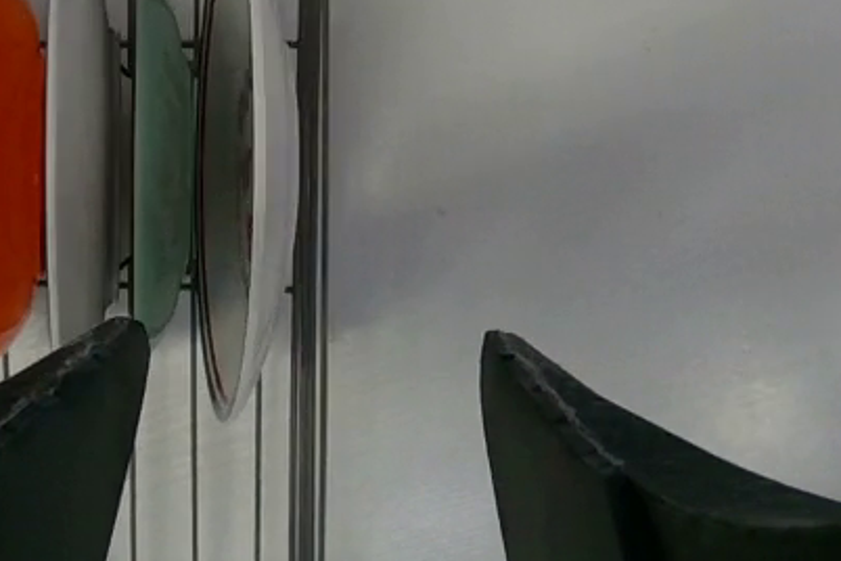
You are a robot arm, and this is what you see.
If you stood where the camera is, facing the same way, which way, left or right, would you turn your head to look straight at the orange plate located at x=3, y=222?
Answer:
left
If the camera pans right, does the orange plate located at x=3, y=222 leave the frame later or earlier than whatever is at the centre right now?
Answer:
earlier
